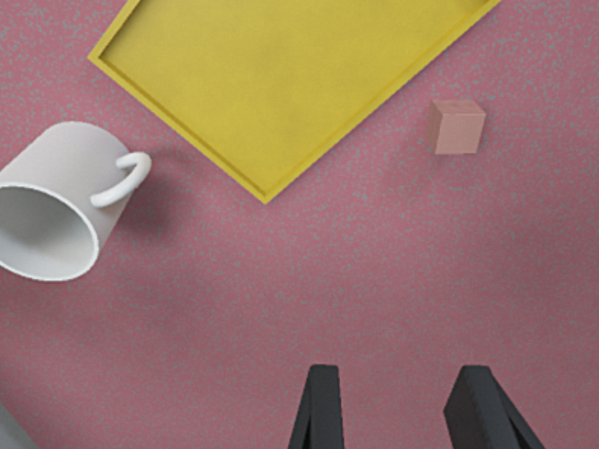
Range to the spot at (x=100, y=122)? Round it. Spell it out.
fifteen inches

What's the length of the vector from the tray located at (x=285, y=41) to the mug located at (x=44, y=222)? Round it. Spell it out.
ten inches

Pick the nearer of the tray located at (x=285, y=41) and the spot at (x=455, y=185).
the tray located at (x=285, y=41)

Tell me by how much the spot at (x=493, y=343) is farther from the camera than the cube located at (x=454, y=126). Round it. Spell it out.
eight inches

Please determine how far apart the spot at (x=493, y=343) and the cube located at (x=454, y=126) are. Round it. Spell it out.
thirteen inches

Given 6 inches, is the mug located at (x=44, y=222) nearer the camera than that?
no

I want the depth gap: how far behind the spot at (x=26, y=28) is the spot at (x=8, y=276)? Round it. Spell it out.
six inches

